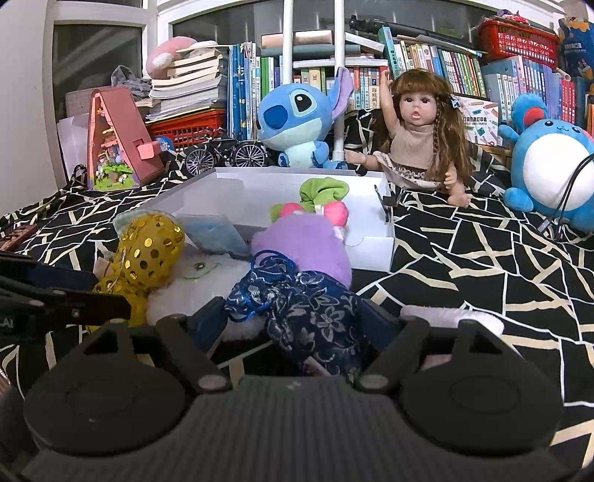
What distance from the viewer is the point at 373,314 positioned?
126mm

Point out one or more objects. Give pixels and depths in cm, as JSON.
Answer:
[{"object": "navy floral drawstring pouch", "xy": [316, 315], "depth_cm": 14.3}, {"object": "white fluffy toy", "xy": [201, 271], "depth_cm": 18.9}]

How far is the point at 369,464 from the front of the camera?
0.04m

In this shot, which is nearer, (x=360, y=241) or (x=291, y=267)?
(x=291, y=267)

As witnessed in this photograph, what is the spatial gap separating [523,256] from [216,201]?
432 mm

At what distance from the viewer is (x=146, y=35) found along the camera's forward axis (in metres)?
0.67

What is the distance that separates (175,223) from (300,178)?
301mm

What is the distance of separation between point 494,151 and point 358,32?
41.8 centimetres

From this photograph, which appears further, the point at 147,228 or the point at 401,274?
the point at 401,274

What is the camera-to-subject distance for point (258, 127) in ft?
1.59

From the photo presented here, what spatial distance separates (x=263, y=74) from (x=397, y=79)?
11.71 inches

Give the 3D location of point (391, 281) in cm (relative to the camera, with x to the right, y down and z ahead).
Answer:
(8.5, 3.9, 22.9)

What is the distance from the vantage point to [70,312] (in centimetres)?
10.1

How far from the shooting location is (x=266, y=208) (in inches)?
14.58

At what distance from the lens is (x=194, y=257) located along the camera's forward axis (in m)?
0.20

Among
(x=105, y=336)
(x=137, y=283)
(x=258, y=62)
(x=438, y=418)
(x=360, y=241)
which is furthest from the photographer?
(x=258, y=62)

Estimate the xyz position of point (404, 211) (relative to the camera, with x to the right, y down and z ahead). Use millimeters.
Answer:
(153, -36, 363)

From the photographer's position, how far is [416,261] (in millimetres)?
254
